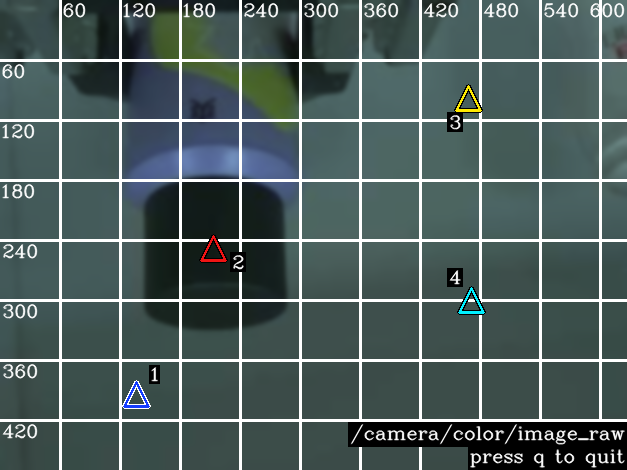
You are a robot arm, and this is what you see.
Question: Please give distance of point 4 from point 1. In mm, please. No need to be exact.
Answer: Approx. 123 millimeters

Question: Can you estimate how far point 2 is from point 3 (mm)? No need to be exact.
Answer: Approx. 165 millimeters

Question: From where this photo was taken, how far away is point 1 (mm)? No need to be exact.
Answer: Approx. 259 millimeters

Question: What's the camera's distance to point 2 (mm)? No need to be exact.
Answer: Approx. 170 millimeters

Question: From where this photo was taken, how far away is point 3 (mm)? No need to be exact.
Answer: Approx. 301 millimeters

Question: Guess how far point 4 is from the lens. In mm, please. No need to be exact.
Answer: Approx. 275 millimeters

